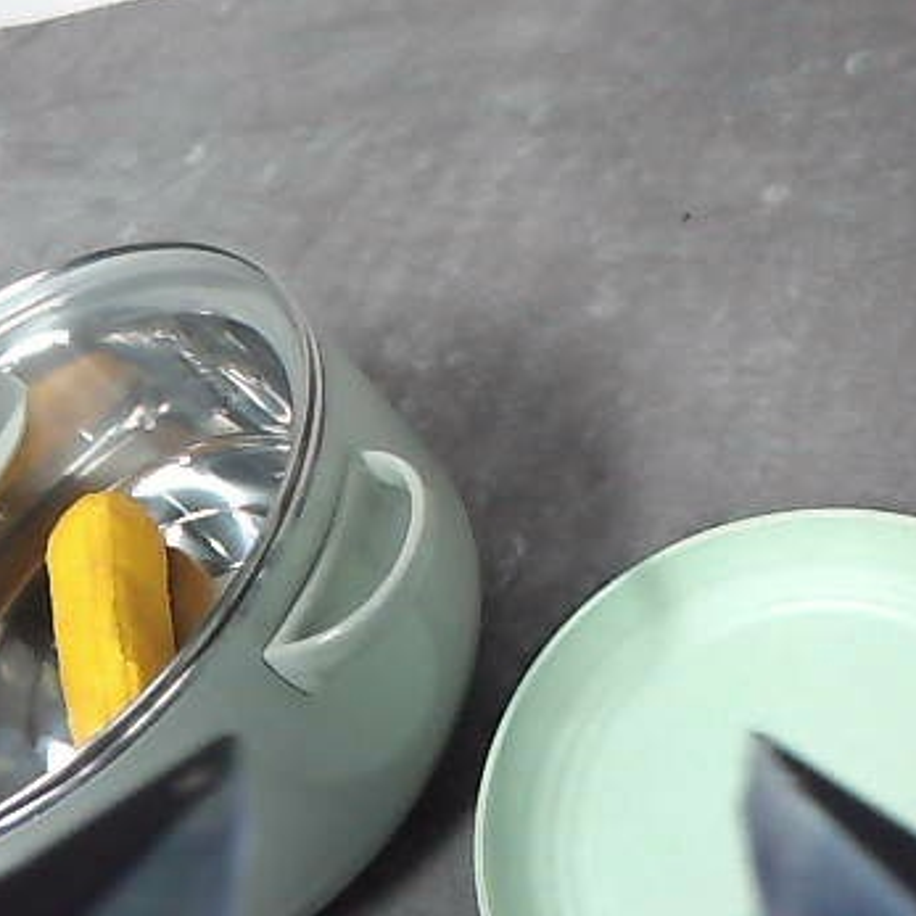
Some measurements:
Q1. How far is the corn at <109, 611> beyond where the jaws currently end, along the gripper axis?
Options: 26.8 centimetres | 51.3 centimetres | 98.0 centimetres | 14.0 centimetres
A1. 26.8 centimetres

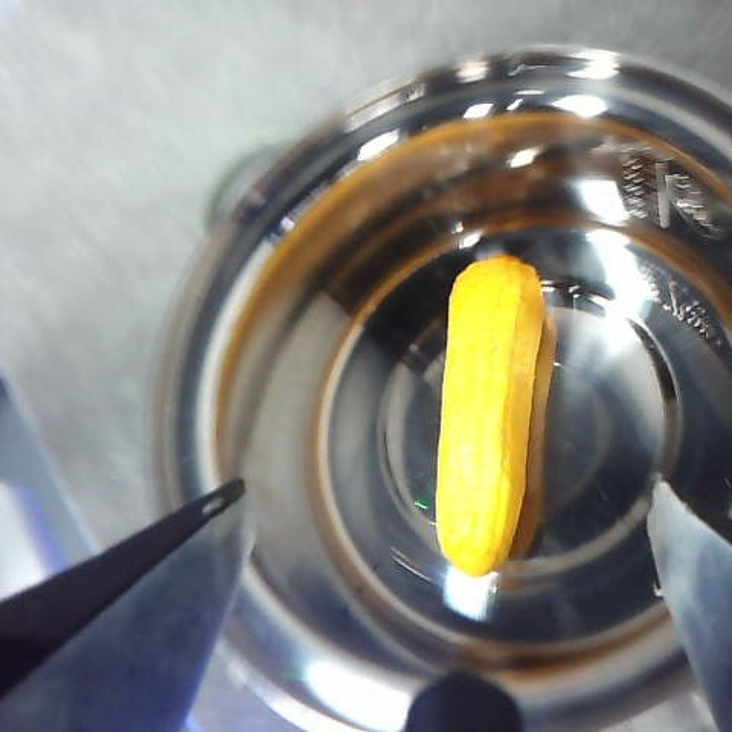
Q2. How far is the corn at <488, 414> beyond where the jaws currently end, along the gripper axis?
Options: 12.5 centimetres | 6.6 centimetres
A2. 12.5 centimetres

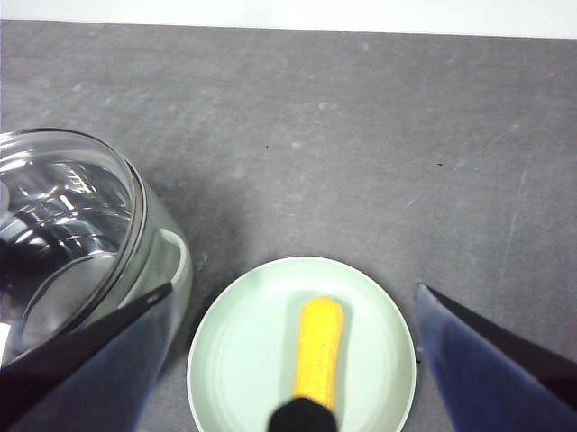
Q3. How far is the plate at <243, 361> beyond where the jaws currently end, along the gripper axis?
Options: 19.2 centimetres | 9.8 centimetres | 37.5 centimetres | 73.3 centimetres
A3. 19.2 centimetres

